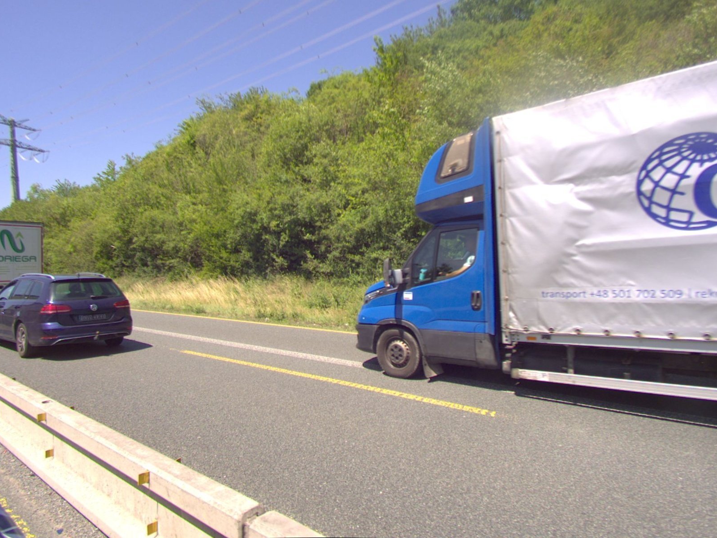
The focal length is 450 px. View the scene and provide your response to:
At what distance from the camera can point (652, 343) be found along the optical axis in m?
4.26

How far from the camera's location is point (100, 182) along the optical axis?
149 feet

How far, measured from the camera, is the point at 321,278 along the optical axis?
16.4 metres

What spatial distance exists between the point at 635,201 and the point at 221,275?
17.6 meters

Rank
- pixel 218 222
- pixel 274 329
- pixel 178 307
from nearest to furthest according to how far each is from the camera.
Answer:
pixel 178 307
pixel 274 329
pixel 218 222

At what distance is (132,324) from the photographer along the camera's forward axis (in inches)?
250

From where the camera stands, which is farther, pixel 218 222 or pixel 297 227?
pixel 218 222

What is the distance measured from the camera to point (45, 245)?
787 inches

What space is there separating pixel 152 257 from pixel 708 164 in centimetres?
2468

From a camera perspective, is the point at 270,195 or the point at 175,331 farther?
the point at 270,195

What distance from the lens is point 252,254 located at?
1849cm

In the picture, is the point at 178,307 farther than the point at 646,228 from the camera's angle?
Yes

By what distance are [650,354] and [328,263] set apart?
12046mm

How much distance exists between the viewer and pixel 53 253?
20.3 metres

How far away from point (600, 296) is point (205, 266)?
19.9 m

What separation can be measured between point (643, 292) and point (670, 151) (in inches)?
48.8

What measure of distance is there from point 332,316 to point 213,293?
308 inches

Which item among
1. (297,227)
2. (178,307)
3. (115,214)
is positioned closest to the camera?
(178,307)

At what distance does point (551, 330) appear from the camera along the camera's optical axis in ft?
16.1

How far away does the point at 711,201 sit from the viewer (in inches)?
157

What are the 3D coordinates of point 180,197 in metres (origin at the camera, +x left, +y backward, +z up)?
(9.37, -22.81, 3.67)

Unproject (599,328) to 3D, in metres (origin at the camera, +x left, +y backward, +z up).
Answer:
(-2.40, -4.67, -0.58)

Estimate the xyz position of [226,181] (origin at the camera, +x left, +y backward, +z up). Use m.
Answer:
(5.92, -19.50, 3.77)
